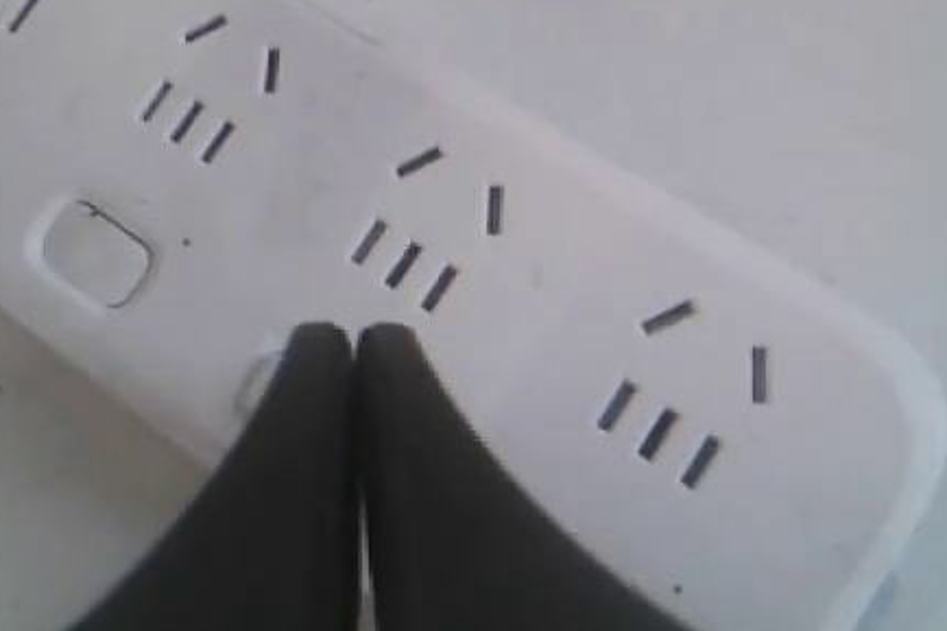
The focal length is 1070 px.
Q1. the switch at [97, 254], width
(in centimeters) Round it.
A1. 1

